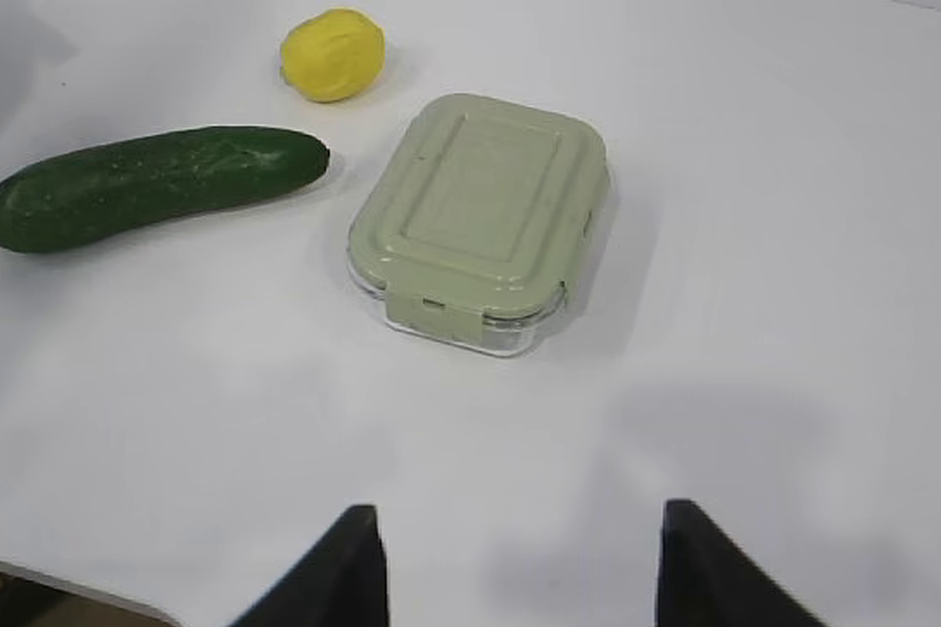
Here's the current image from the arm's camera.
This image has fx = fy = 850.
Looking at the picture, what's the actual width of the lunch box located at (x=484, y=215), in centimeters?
Probably around 10.6cm.

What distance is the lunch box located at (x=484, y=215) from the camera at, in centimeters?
The camera is 39.0cm from the lunch box located at (x=484, y=215).

